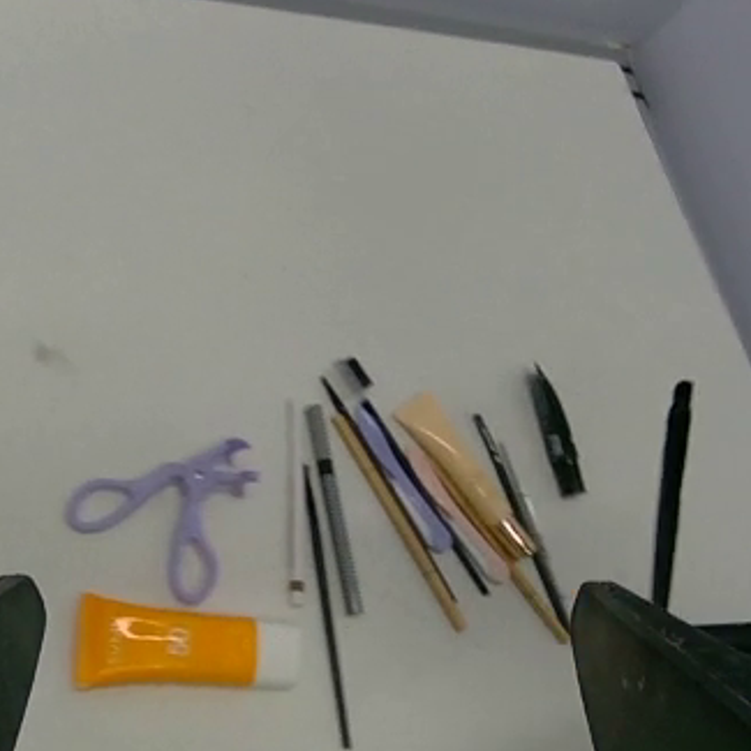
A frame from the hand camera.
1. To slide the orange tube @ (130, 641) toward the centre of the photo, which side of it should I push, left or right?
Left
2. Suppose a robot must pull the orange tube, not push it, so it lines up with the image centre. Which side of the orange tube should the gripper hold, right or left?
Right
